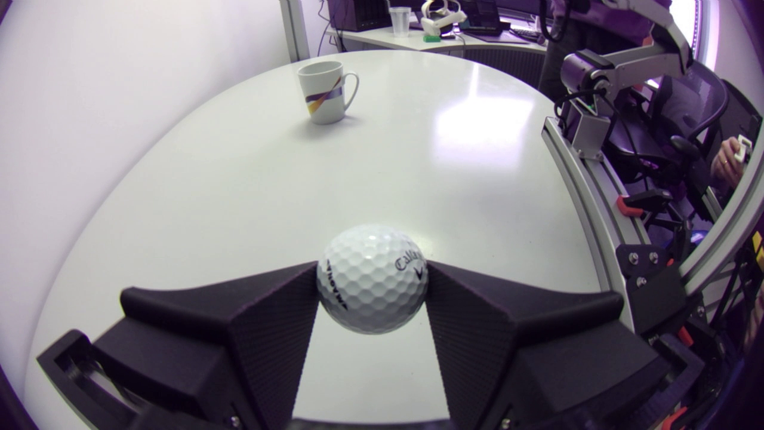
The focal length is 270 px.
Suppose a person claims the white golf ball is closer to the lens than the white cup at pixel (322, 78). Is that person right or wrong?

Right.

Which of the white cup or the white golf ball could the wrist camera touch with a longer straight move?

The white cup.

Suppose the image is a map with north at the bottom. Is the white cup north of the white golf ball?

No.

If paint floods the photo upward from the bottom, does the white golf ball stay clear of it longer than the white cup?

No.

